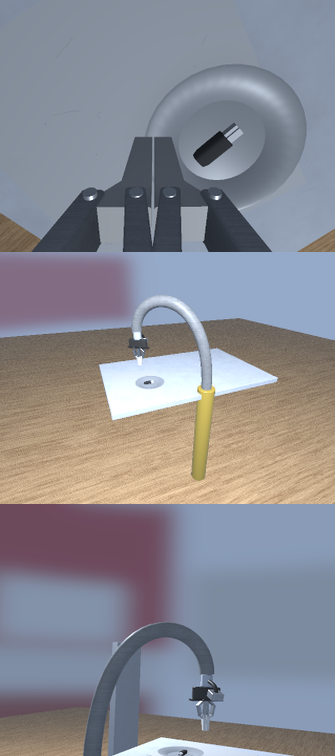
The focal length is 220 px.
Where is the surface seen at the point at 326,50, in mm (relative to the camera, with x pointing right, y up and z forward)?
(145, 69, 202)

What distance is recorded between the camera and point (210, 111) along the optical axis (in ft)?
0.686

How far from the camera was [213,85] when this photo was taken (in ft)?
0.631

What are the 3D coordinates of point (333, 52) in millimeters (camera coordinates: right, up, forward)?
(153, 68, 204)

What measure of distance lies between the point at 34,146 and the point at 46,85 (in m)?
0.064

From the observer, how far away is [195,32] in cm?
18.5

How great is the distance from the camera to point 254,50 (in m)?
0.197

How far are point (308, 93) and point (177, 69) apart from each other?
131 millimetres

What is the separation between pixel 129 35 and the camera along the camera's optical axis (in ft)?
0.595

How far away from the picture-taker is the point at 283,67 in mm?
205

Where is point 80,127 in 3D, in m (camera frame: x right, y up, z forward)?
(-0.084, -0.001, 0.207)

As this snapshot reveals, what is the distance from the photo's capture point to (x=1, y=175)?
0.220 meters

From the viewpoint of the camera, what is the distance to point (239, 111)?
0.695 feet

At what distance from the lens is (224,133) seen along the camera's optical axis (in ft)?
0.689
